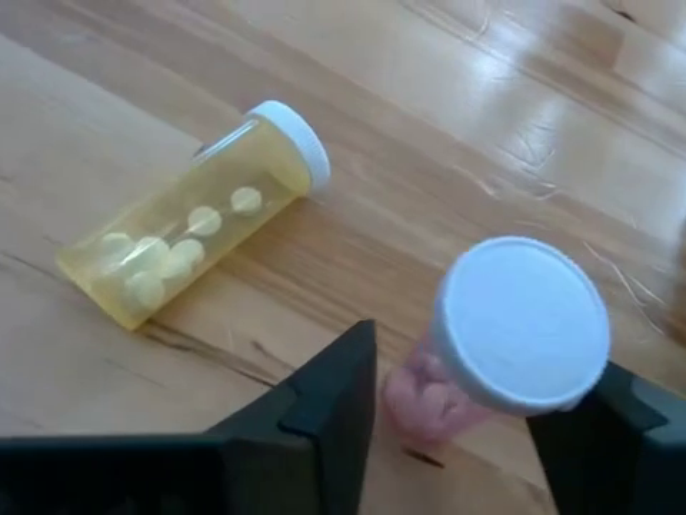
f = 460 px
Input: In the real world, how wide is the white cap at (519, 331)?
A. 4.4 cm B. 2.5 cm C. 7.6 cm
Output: B
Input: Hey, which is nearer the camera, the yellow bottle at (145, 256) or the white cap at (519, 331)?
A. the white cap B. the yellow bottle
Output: A
